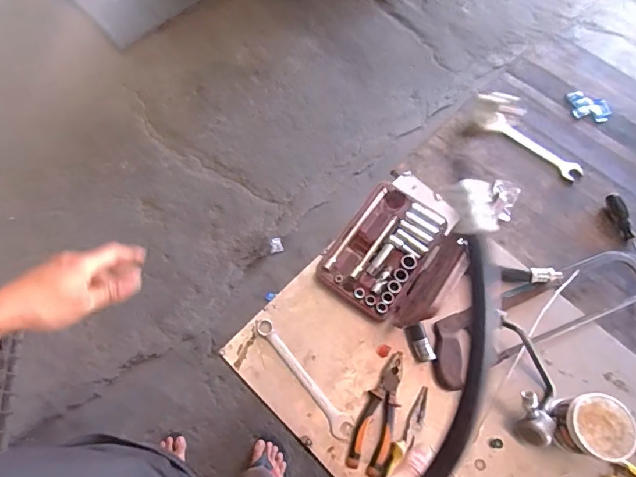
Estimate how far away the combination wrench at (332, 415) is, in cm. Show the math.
Edge pixels: (262, 319), (349, 438)
Physical span across the view ~ 24.5 cm
Span in the image = sqrt((349 - 262)**2 + (438 - 319)**2) = 147 px
Focal length ~ 450 px
Distance from the camera = focal length * physical span / span in the image = 450 * 24.5 / 147 = 75.0 cm
